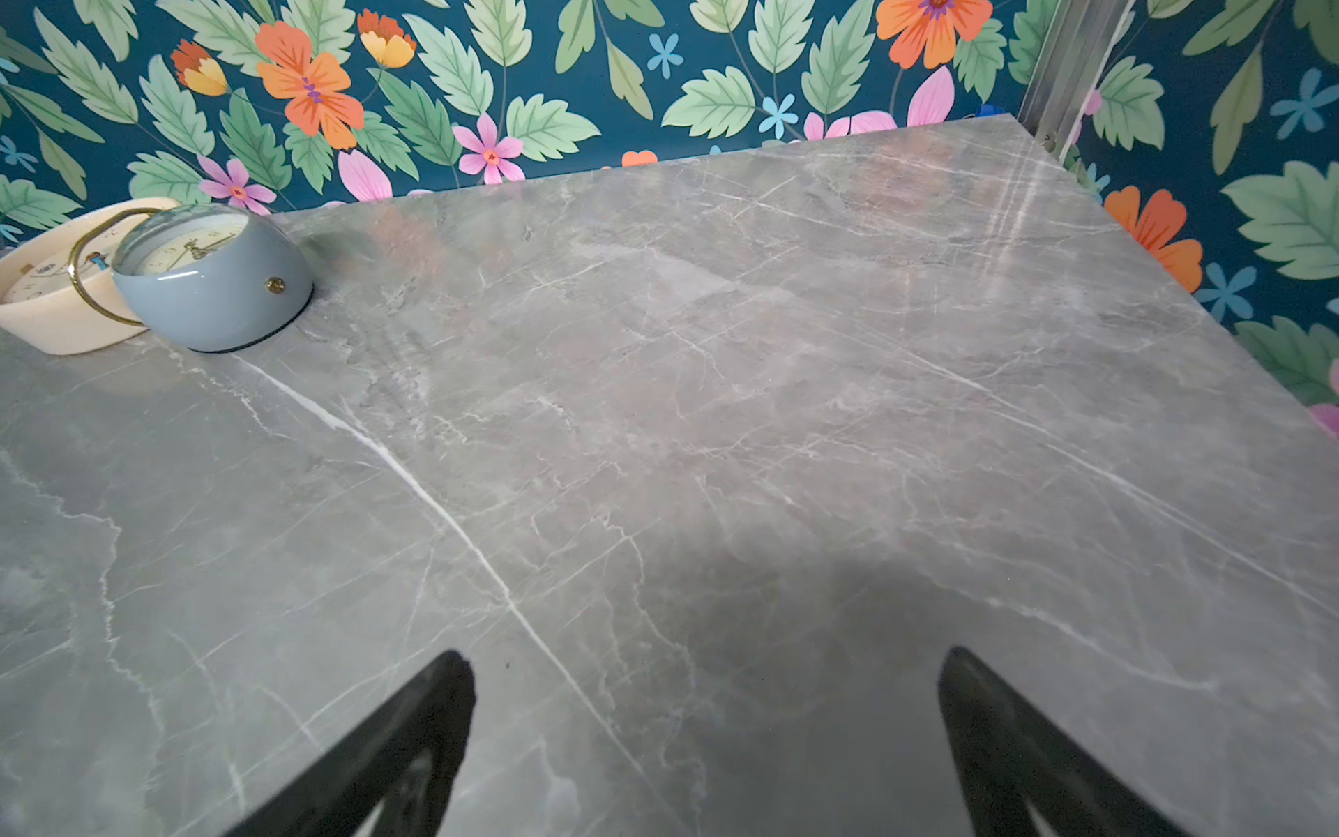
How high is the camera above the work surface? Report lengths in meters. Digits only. 0.175
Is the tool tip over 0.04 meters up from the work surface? Yes.
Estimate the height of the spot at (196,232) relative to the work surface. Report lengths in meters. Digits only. 0.051
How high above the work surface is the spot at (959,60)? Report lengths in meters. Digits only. 0.042
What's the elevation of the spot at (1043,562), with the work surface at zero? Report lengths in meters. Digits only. 0.000
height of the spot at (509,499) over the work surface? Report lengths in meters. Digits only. 0.000
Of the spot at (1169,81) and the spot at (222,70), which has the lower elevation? spot at (1169,81)
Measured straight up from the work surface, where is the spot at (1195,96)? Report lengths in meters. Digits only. 0.044
